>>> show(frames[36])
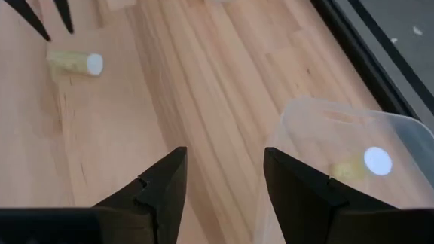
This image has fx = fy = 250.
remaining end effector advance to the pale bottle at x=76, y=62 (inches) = 9.0
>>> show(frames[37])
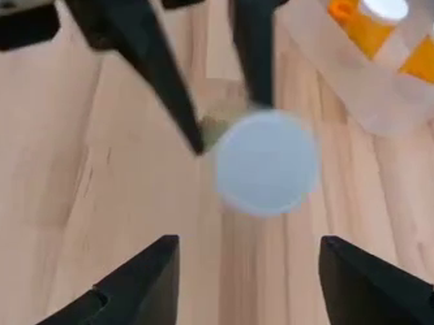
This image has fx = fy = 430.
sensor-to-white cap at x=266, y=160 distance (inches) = 4.2
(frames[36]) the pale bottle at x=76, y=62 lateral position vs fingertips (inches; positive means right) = -7.2
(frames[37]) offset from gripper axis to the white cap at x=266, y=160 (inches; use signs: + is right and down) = +0.1, -0.9
